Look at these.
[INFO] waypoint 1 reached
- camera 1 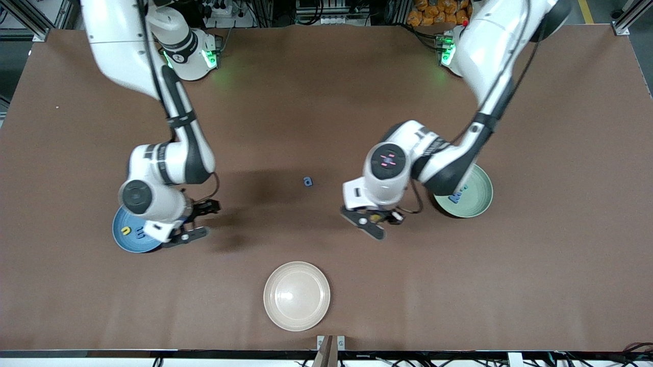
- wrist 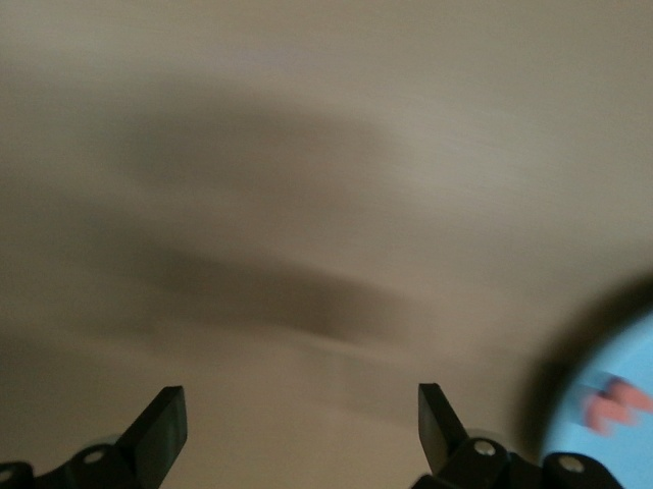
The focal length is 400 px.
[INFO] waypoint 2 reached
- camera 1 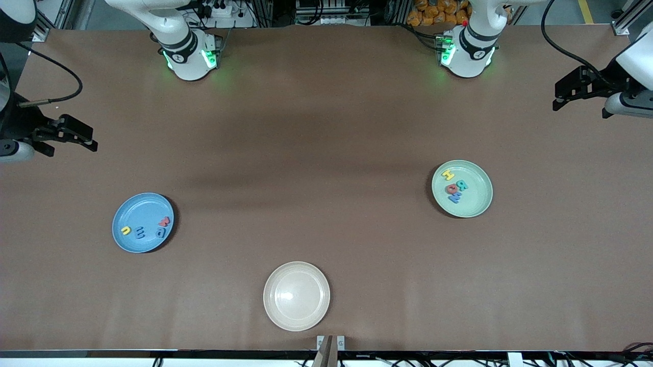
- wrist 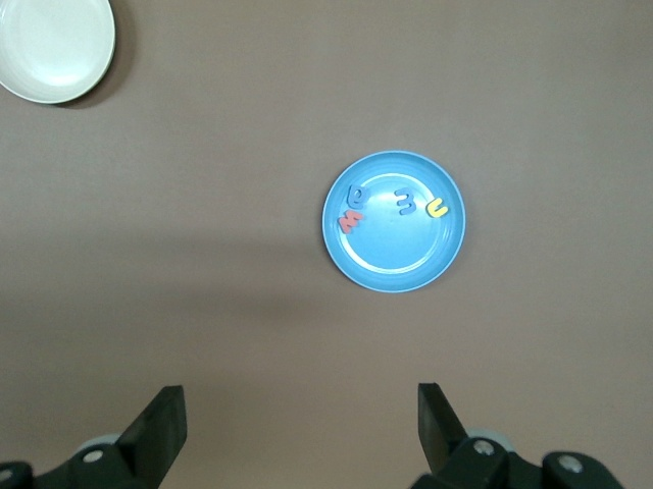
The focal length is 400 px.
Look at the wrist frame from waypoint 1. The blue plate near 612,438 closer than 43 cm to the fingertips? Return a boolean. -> True
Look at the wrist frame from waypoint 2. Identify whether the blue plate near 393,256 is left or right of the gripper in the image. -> Right.
